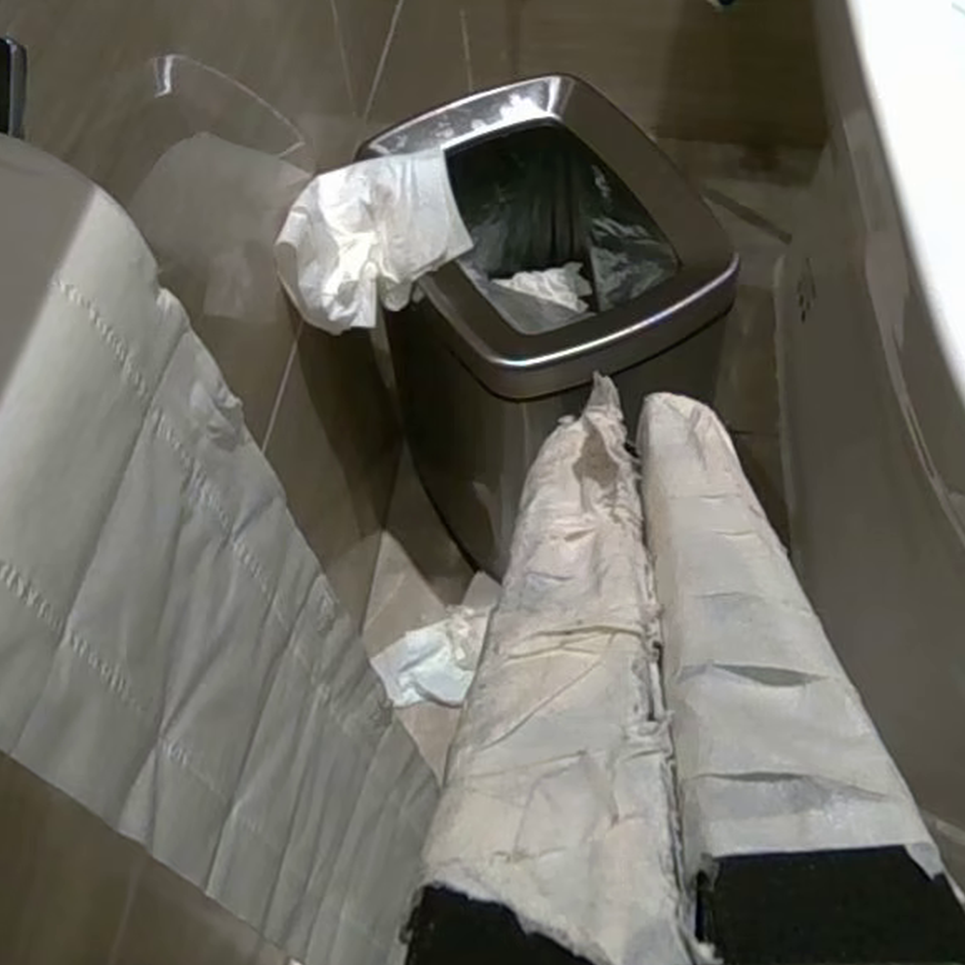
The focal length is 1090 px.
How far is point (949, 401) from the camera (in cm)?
43.4
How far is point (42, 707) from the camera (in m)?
0.200
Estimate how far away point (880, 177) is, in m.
0.503
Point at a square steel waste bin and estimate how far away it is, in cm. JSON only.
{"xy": [611, 341], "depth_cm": 60.5}
